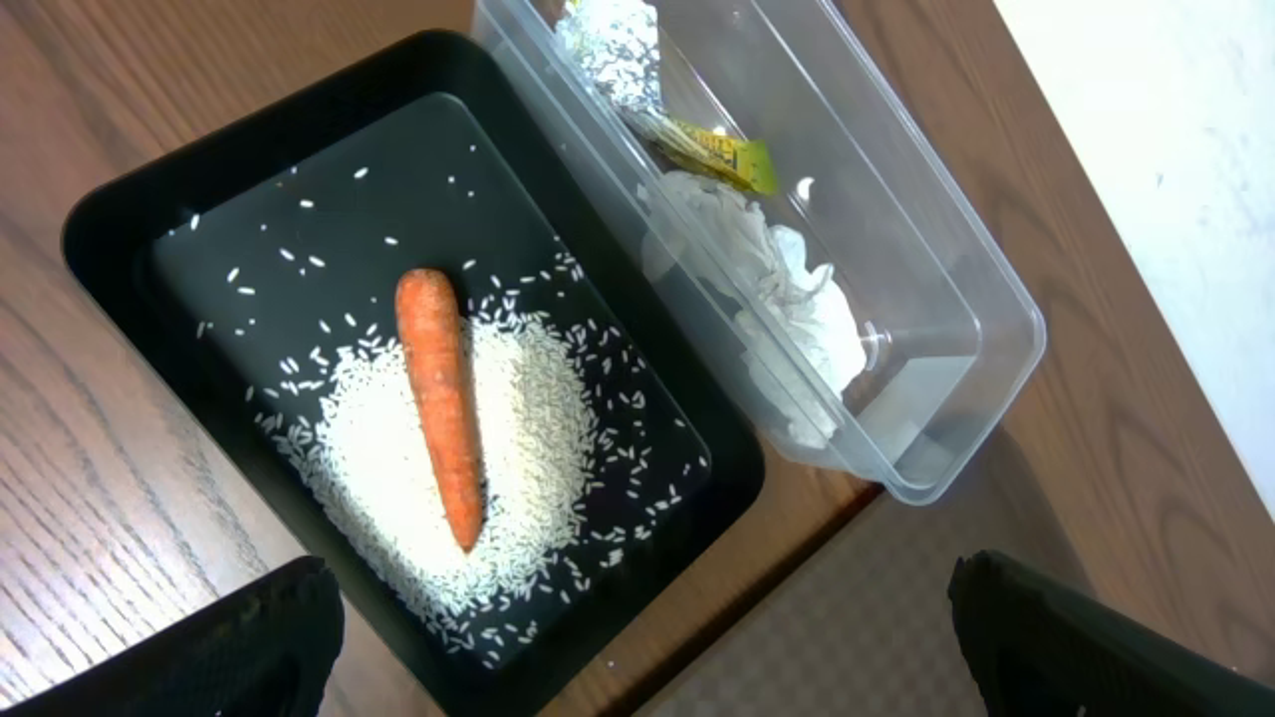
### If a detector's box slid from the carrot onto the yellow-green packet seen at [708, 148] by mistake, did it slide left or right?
Right.

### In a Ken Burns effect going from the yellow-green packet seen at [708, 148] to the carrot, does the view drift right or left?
Left.

